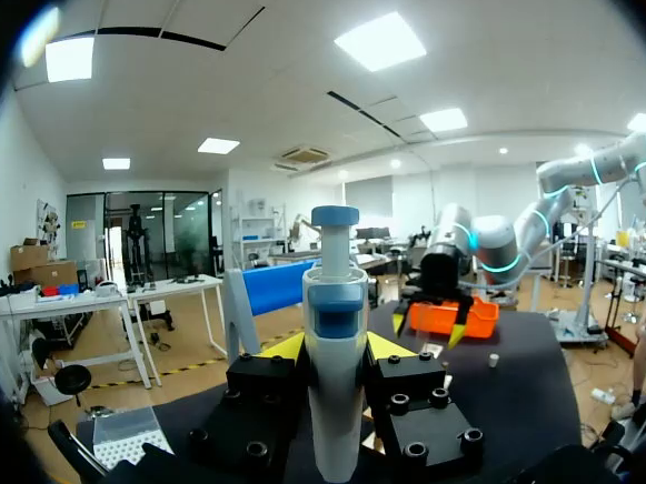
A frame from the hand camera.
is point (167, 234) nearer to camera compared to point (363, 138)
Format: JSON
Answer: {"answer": false}
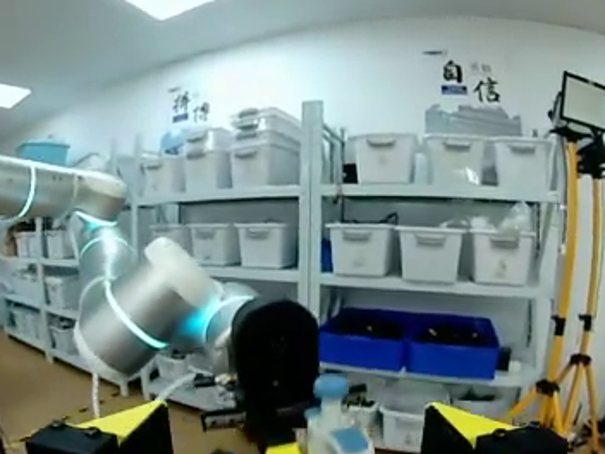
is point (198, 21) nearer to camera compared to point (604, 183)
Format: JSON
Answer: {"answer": false}
